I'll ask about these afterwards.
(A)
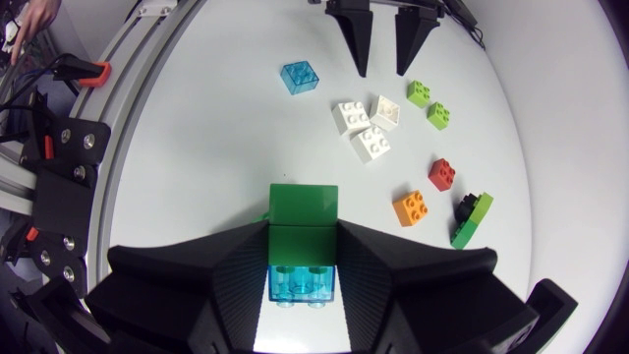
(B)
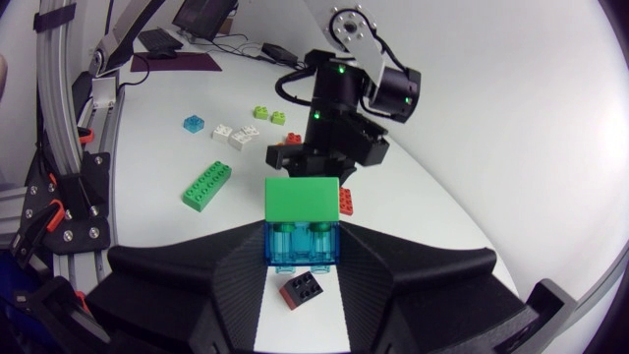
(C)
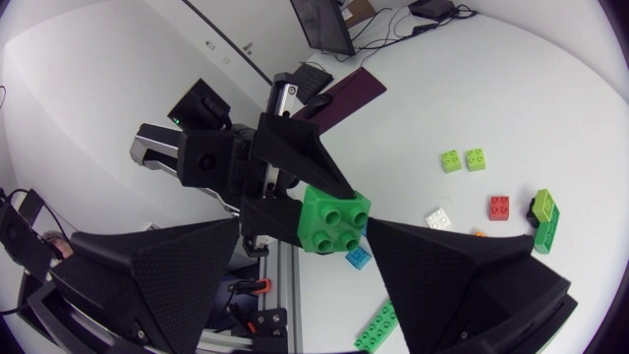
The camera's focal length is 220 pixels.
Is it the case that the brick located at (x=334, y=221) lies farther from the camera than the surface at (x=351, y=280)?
nope
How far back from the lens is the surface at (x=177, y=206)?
118.0 centimetres
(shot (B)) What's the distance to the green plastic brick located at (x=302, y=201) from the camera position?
9.3 centimetres
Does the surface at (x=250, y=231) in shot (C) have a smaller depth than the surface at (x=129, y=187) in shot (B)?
yep
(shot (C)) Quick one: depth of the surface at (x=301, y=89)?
98.6 centimetres
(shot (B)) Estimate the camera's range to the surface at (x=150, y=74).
54.1 centimetres
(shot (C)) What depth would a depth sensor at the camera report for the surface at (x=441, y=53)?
52.1 centimetres
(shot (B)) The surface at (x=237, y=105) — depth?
56.7 centimetres
